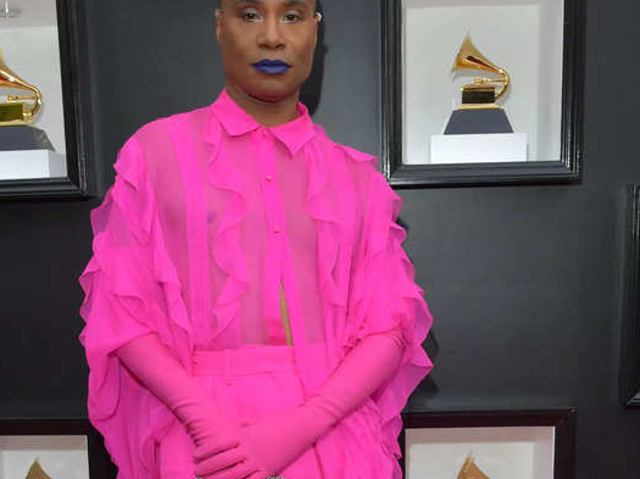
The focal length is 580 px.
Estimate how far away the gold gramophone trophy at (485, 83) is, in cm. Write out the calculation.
Opposite edges: (468, 35), (468, 135)
Physical span: about 22.5 cm
Span in the image = 135 - 35 = 100 px
Distance from the camera = focal length * physical span / span in the image = 580 * 22.5 / 100 = 130.5 cm
